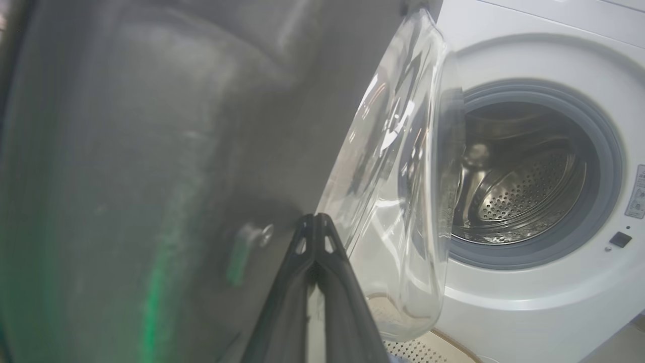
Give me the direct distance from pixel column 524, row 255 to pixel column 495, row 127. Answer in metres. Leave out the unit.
0.241
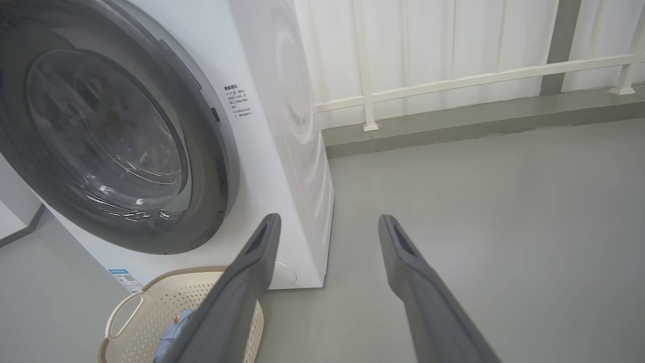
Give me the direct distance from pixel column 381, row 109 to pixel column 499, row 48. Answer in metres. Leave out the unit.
0.589
